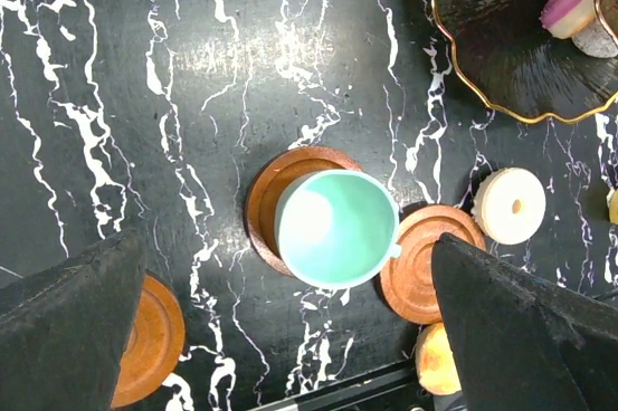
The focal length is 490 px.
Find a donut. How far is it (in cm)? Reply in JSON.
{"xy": [509, 210], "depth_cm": 42.9}
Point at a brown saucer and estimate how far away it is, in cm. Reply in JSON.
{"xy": [436, 220], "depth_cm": 43.1}
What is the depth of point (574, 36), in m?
0.441
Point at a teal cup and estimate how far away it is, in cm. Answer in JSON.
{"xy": [336, 209], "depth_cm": 39.4}
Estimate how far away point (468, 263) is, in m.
0.119
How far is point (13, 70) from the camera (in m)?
0.329
